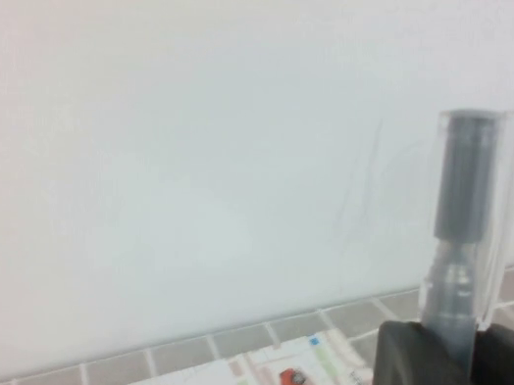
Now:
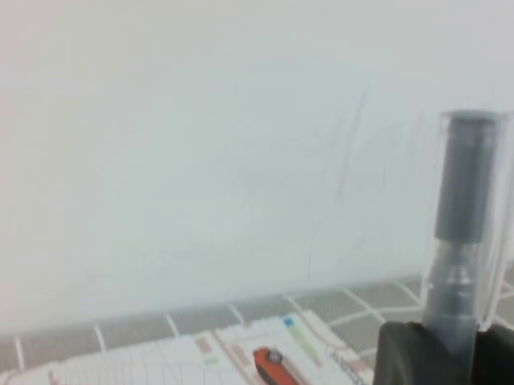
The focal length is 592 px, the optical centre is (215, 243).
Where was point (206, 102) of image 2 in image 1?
[223, 161]
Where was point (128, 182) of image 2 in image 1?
[161, 234]
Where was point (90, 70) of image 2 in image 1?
[119, 151]
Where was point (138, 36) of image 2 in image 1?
[156, 118]
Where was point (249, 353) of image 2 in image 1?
[276, 375]
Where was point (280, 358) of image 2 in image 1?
[302, 379]
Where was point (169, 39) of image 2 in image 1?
[183, 116]
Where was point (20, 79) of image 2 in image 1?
[61, 167]
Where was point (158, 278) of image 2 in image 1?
[197, 307]
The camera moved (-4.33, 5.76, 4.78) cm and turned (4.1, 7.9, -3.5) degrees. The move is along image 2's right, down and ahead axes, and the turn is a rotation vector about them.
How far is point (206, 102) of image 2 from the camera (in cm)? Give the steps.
Match in image 1: (223, 161)
Lens distortion: small
Corrected for the turn = (223, 161) rotated by (-4.1, -7.9, 3.5) degrees = (145, 202)
Disparity in y = 202 − 102 = 100 px
Pixels from centre = 202 − 243 = -41 px
Depth = (focal length × move down − pixels from centre × move ahead) / disparity = (592 × 5.76 − (-41) × 4.78) / 100 = (3409.92 − (-195.98)) / 100 = 3605.9 / 100 = 36.1 cm
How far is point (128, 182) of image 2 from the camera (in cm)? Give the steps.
Match in image 1: (161, 234)
Lens distortion: small
Corrected for the turn = (161, 234) rotated by (-4.1, -7.9, 3.5) degrees = (76, 271)
Disparity in y = 271 − 182 = 89 px
Pixels from centre = 271 − 243 = 28 px
Depth = (focal length × move down − pixels from centre × move ahead) / disparity = (592 × 5.76 − 28 × 4.78) / 89 = (3409.92 − 133.84) / 89 = 3276.08 / 89 = 36.8 cm
